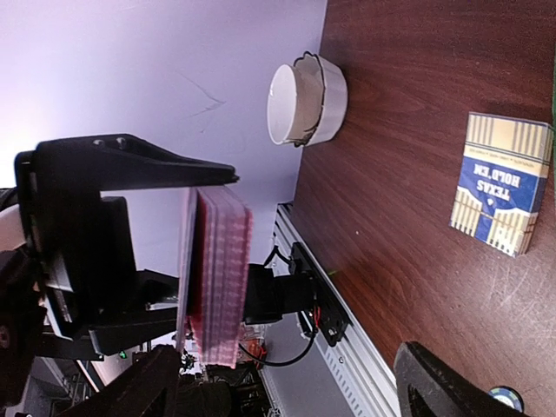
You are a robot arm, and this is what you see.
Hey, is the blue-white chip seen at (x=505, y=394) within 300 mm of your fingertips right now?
Yes

